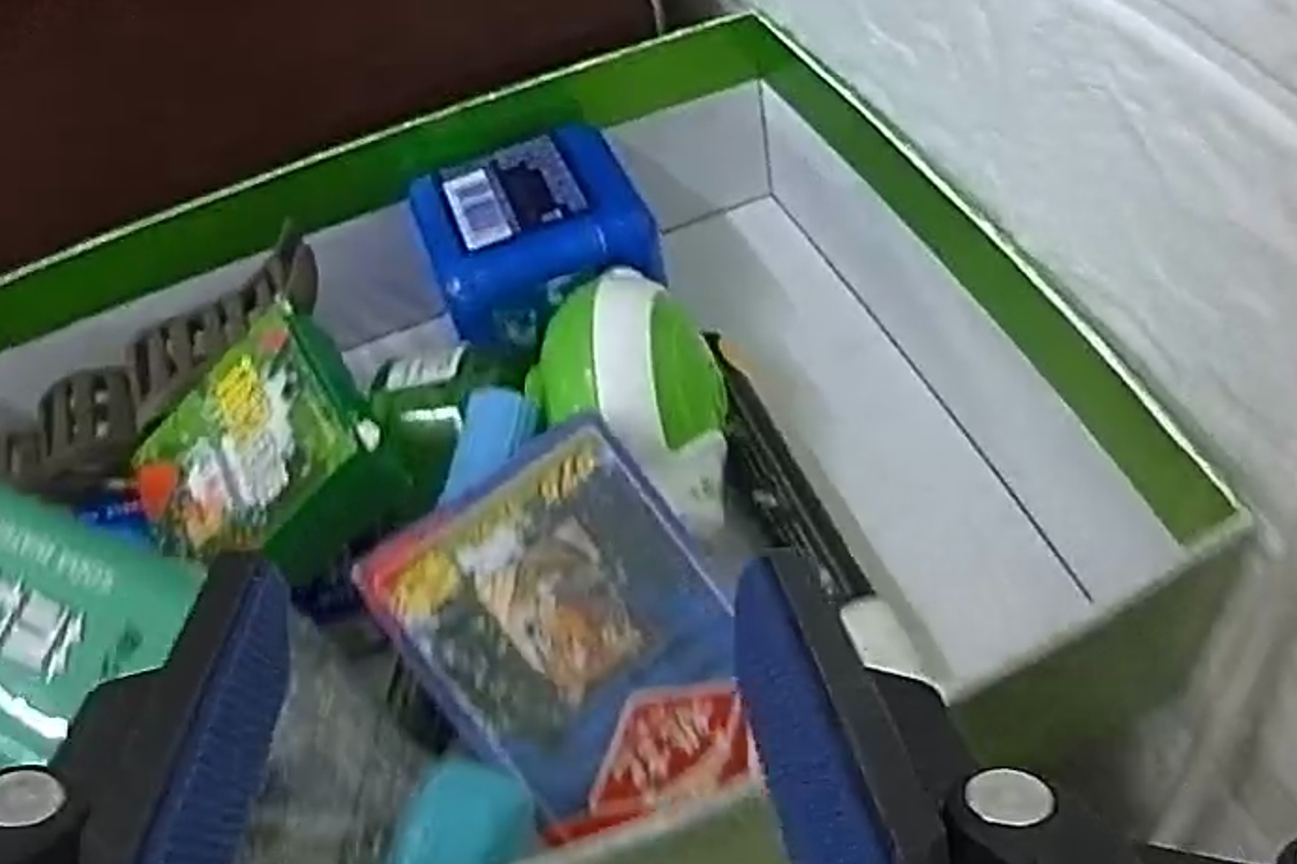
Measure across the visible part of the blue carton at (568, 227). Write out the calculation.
Real size ≈ 5.3 cm
Opposite edges: (436, 277), (641, 200)
Apparent size = √((641 − 436)² + (277 − 200)²) = 219 px
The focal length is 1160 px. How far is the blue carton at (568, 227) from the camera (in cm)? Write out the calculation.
Distance from the camera = focal length × real size / apparent size = 1160 × 5.3 / 219 = 28.1 cm
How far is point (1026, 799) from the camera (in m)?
0.073
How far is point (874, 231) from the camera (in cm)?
28.5
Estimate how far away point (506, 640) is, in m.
0.200
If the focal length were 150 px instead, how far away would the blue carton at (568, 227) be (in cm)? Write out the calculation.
Distance from the camera = focal length × real size / apparent size = 150 × 5.3 / 219 = 3.6 cm
